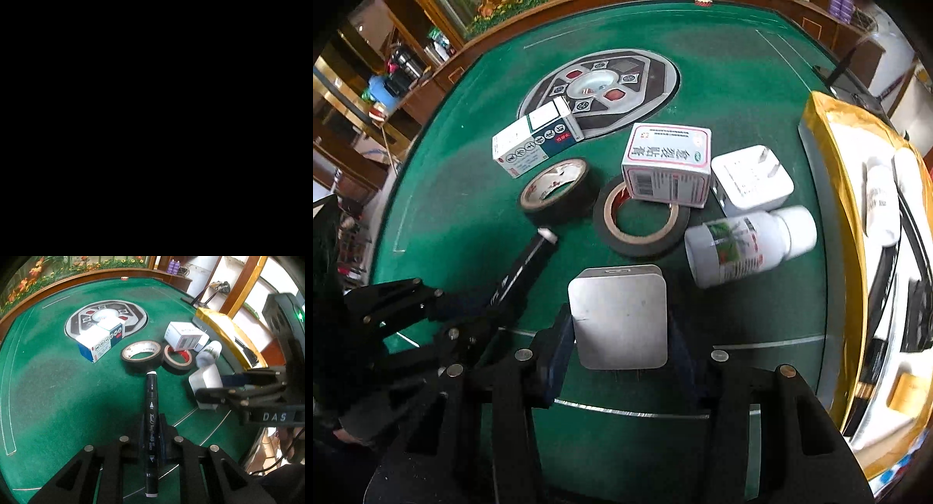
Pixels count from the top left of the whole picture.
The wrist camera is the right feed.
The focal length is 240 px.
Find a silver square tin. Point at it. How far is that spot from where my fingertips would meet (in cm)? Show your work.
Where the fingertips would meet: at (622, 319), depth ≈ 12.9 cm
Silver square tin: at (619, 310), depth ≈ 10.3 cm
Forward = object depth − fingertip depth = 10.3 − 12.9 = -2.6 cm
Right of the fingertips ≈ -0.2 cm
Down from the fingertips ≈ -1.1 cm
Total distance = √(forward² + right² + down²) = √((-2.6)² + (-0.2)² + (-1.1)²) = 2.8 cm
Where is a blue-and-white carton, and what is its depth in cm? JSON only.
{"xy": [536, 143], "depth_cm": 17.5}
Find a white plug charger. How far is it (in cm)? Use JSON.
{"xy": [751, 186], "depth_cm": 12.2}
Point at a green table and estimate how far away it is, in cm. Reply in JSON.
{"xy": [468, 202], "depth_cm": 20.9}
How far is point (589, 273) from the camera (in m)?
0.113
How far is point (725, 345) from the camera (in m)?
0.125
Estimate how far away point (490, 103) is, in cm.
27.1
